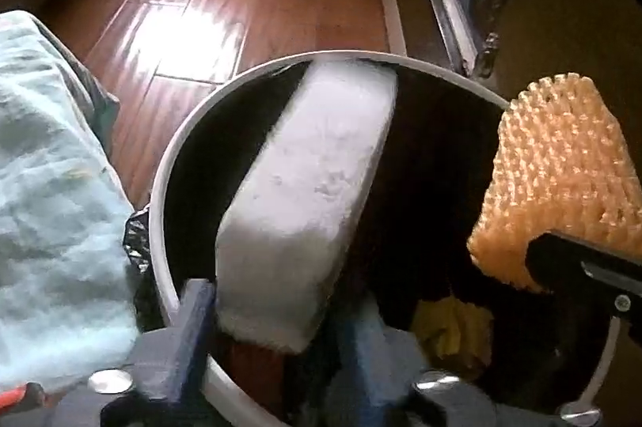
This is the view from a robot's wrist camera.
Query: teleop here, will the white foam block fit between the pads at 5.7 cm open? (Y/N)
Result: Y
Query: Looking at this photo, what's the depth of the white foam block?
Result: 11.3 cm
